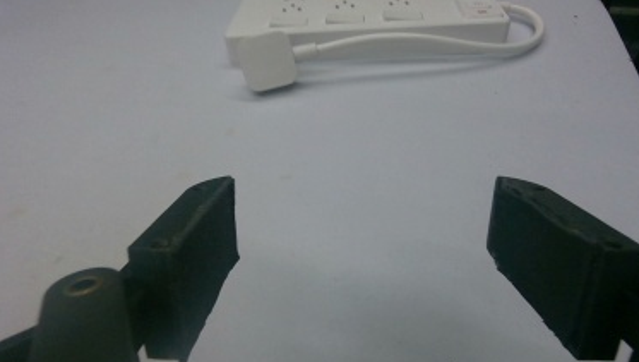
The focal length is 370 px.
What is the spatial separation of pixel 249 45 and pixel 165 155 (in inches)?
3.55

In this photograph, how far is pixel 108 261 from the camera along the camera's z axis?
0.174m

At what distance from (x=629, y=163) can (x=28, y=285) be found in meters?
0.303

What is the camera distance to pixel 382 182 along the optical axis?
0.197m

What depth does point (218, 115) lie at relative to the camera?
0.251 metres

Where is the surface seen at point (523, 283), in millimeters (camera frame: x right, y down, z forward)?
(48, 24, 85)

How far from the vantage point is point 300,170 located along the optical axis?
20.8 cm

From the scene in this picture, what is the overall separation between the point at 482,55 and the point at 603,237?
0.249 meters

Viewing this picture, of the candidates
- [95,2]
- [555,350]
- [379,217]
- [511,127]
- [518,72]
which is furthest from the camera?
[95,2]

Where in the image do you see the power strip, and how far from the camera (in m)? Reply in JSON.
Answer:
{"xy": [377, 14], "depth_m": 0.287}

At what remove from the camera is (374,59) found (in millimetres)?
288

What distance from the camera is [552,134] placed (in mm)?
214

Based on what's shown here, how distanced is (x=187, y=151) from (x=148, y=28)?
212 mm

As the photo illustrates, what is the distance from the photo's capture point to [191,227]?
0.073 m

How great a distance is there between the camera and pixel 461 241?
16.8 cm

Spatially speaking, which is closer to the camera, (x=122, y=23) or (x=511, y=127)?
(x=511, y=127)

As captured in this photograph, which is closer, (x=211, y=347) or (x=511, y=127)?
(x=211, y=347)

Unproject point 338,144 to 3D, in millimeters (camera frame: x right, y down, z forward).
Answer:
(11, -21, 220)
